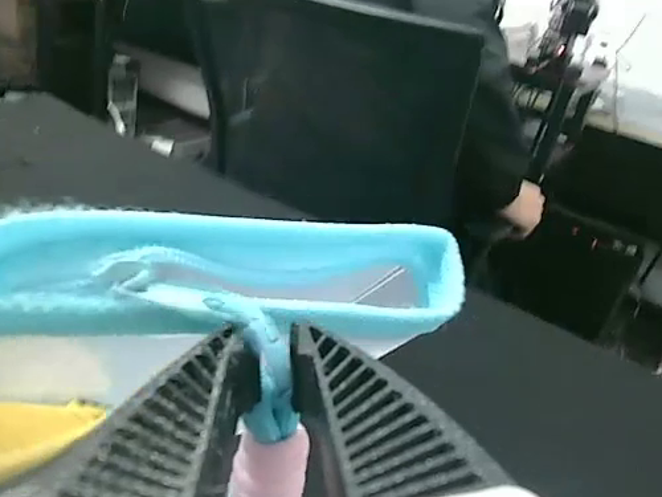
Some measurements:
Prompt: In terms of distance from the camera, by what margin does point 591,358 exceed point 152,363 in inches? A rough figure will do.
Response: 11in.

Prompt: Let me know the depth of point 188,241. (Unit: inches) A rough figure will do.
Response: 6in.

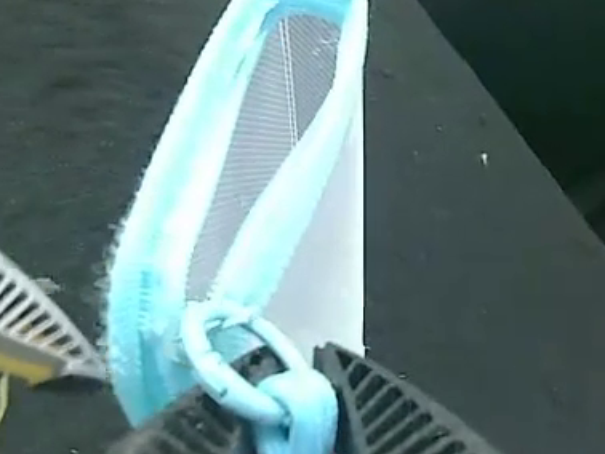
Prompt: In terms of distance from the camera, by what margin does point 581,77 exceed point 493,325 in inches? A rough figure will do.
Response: 10in.

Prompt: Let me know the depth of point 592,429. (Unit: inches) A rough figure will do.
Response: 16in.

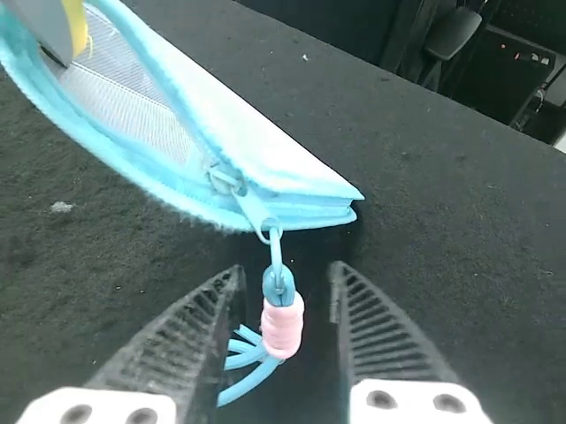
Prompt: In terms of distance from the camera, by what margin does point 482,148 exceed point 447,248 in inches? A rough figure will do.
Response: 3in.

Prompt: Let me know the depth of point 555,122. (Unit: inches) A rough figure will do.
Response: 51in.

